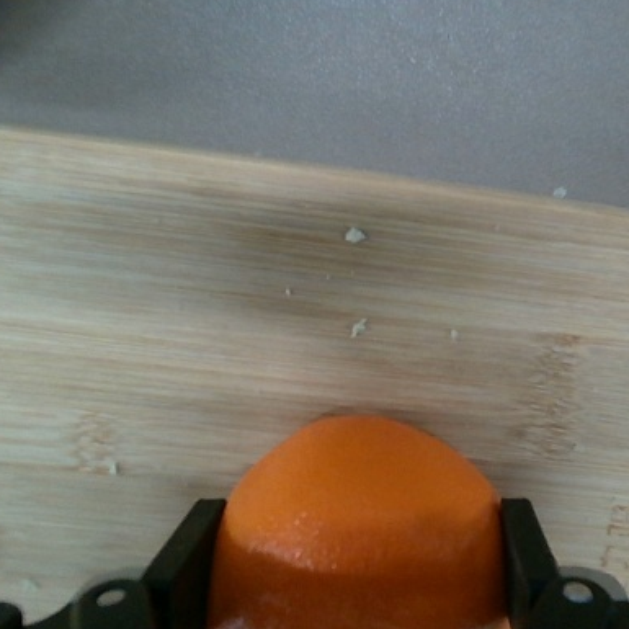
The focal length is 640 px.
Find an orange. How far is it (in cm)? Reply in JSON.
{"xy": [358, 548], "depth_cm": 12.6}
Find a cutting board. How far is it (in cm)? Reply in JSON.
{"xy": [120, 319], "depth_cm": 16.5}
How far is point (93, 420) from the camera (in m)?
0.171
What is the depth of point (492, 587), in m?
0.133
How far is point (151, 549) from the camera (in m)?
0.181
